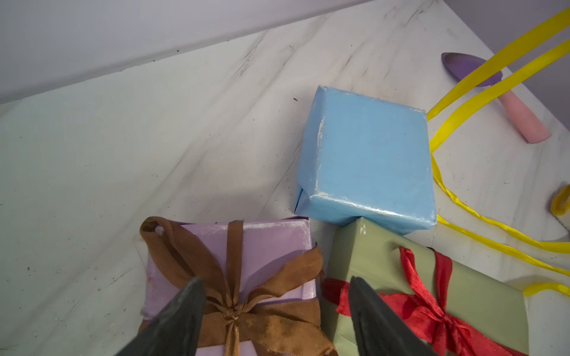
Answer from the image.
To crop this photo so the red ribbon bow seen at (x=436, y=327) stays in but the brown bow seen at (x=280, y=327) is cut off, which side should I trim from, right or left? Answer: left
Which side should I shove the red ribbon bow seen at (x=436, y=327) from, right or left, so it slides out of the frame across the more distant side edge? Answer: right
